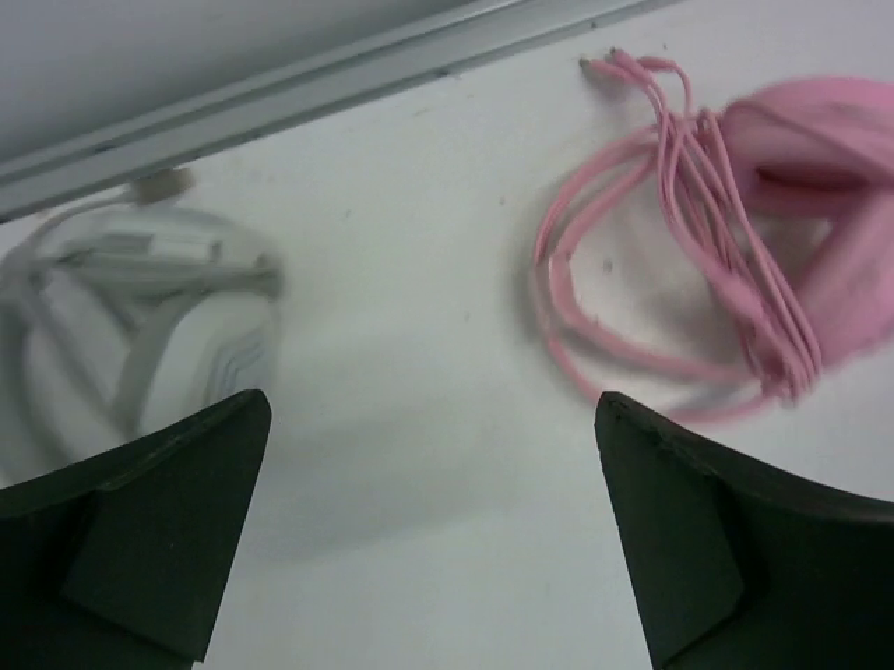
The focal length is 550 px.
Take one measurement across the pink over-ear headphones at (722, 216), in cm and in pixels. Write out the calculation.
Physical size ≈ 18.7 cm
Endpoints: (698, 419), (736, 100)
Apparent size = √((736 − 698)² + (419 − 100)²) = 321 px
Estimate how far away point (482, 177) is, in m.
0.37
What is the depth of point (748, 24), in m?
0.36
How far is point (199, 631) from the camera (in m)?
0.11
